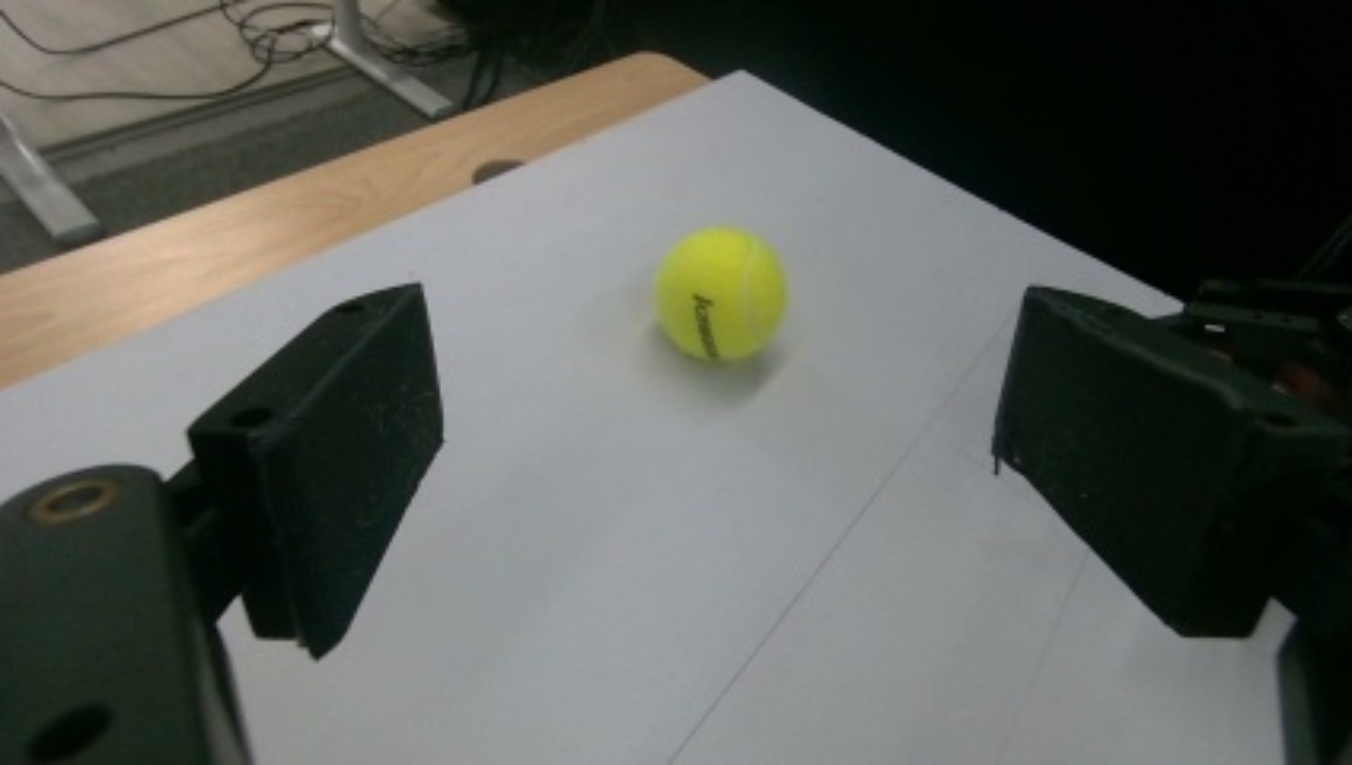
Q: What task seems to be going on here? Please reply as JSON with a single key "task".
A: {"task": "reaching toward a tennis ball, apparently to pick it up"}
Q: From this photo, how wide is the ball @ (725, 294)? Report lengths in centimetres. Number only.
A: 6.3
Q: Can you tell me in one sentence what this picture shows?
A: A yellow tennis ball sits on a white surface laid over a wooden table, seen between the two dark jaws of a gripper.
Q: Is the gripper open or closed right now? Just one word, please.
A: Open
